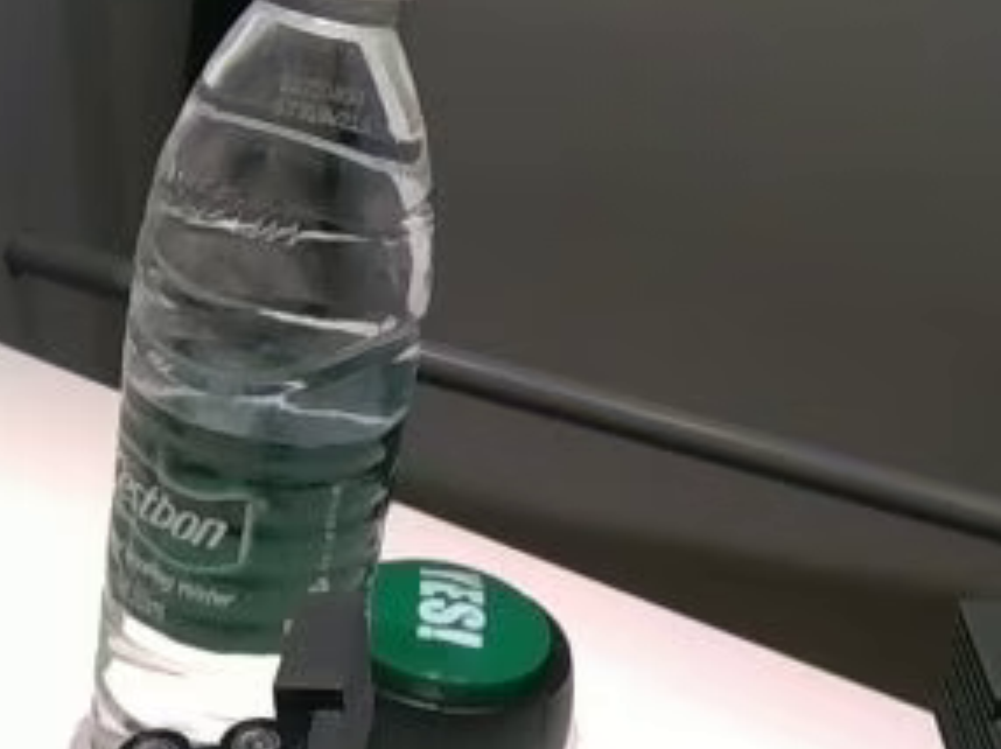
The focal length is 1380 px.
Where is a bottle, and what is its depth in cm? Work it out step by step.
Location: (274, 313)
Edges: (129, 337), (413, 373)
Span in pixels = √((413 - 129)² + (373 - 337)²) = 286 px
True span ≈ 5.5 cm
Depth = focal length · true span / span in pixels = 1380 · 5.5 / 286 = 26.5 cm
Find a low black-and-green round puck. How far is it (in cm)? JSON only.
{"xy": [470, 663], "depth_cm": 37.3}
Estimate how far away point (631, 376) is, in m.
0.949
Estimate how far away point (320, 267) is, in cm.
25.6
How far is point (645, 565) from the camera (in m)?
1.012
